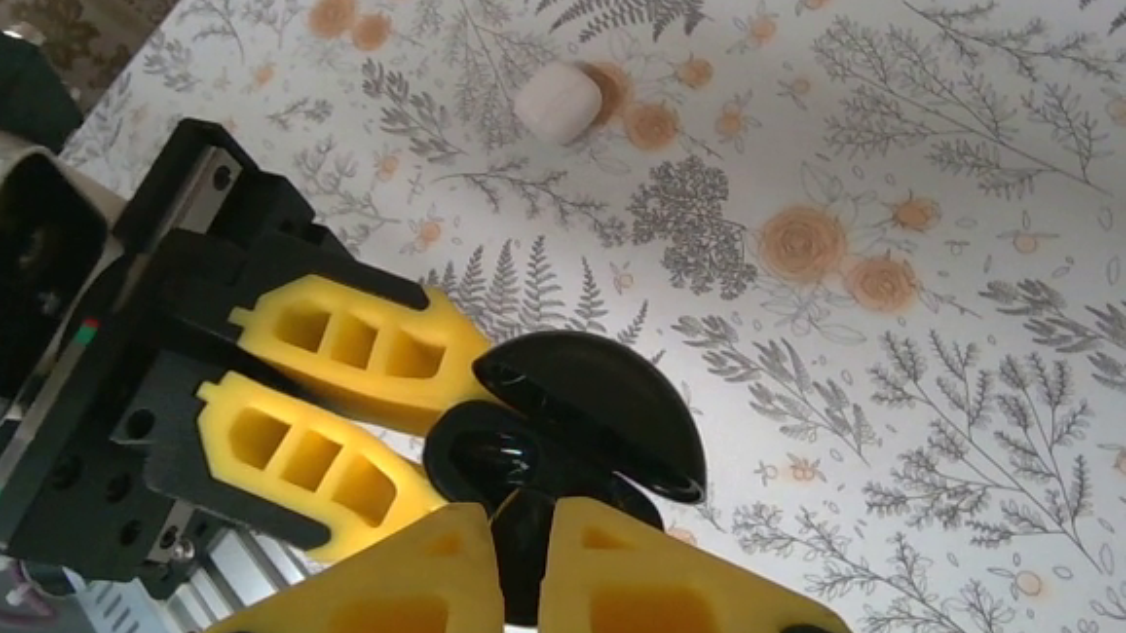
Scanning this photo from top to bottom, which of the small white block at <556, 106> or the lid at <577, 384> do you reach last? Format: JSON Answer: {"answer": "the lid"}
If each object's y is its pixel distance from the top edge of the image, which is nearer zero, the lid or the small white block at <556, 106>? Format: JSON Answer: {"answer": "the small white block"}
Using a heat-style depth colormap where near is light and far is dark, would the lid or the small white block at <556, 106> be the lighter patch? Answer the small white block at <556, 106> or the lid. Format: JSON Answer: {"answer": "the lid"}
